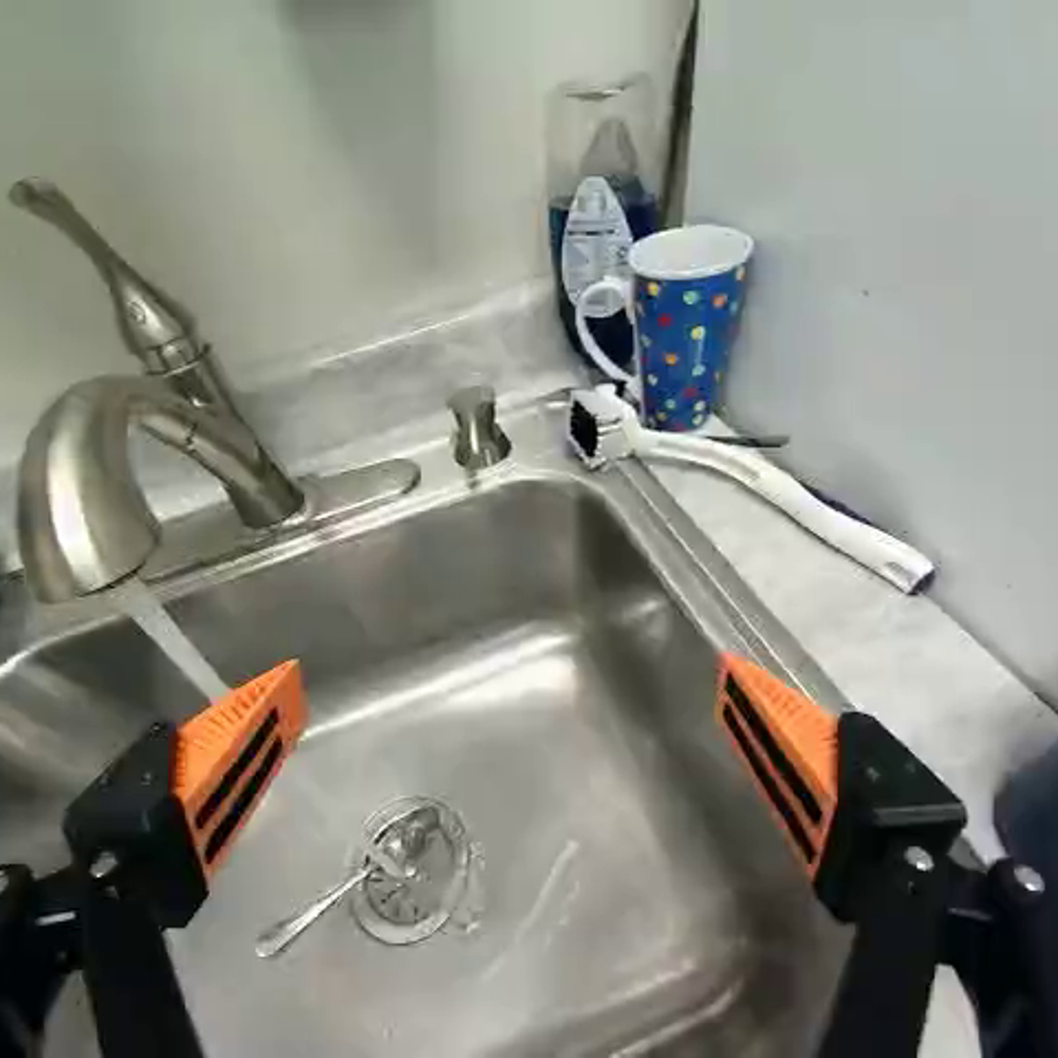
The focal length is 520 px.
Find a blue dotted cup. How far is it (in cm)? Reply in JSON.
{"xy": [688, 342], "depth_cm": 39.4}
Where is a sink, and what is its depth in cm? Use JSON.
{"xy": [549, 640], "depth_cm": 55.4}
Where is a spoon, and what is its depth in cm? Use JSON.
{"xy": [316, 911], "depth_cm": 45.1}
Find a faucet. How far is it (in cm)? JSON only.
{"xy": [89, 497], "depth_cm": 20.4}
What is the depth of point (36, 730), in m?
0.416
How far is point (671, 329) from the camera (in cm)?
38.9
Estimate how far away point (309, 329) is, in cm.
47.0
